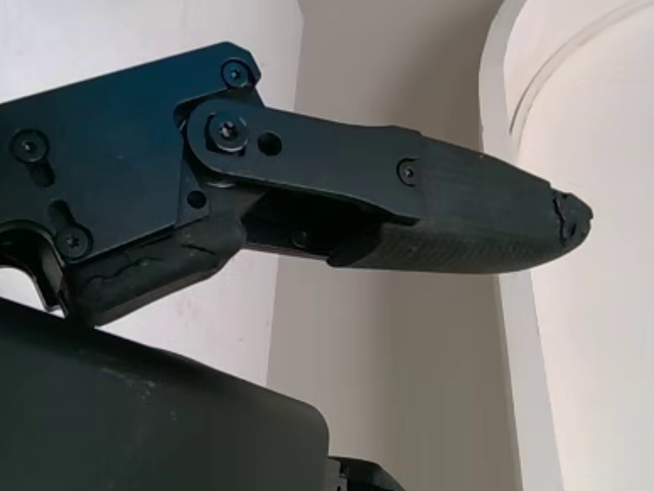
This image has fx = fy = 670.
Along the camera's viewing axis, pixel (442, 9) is 1126 millimetres out.
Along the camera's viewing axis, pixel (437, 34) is 1092 millimetres out.
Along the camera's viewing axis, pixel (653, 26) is 1033 millimetres out.
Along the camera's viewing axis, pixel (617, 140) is 936 millimetres out.
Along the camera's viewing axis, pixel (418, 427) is 748 millimetres out.
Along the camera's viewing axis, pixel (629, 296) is 815 millimetres out.
